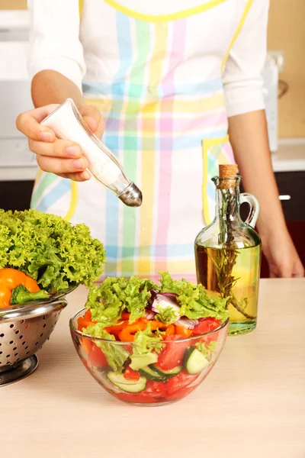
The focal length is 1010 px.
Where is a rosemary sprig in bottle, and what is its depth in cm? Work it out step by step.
Position in the image: (228, 254)
Edges: (223, 190), (245, 317)
Size in pixels = sqrt((245 - 223)^2 + (317 - 190)^2) = 129 px
Physical size: about 16.3 cm
Depth = focal length * physical size / size in pixels = 1010 * 16.3 / 129 = 127.6 cm
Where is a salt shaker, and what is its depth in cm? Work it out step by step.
Position in the image: (93, 152)
Edges: (56, 108), (139, 205)
Size in pixels = sqrt((139 - 56)^2 + (205 - 108)^2) = 128 px
Physical size: about 15.9 cm
Depth = focal length * physical size / size in pixels = 1010 * 15.9 / 128 = 125.5 cm
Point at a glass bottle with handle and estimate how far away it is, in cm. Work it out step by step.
Position in the image: (231, 253)
Edges: (225, 166), (237, 333)
Size in pixels = sqrt((237 - 225)^2 + (333 - 166)^2) = 167 px
Physical size: about 21.5 cm
Depth = focal length * physical size / size in pixels = 1010 * 21.5 / 167 = 130.0 cm
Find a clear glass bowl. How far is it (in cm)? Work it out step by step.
Position in the image: (150, 375)
Edges: (83, 363), (213, 366)
Size in pixels = sqrt((213 - 83)^2 + (366 - 363)^2) = 130 px
Physical size: about 13.6 cm
Depth = focal length * physical size / size in pixels = 1010 * 13.6 / 130 = 105.7 cm
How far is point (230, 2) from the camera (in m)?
1.706
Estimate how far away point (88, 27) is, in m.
1.655
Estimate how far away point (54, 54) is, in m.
1.601
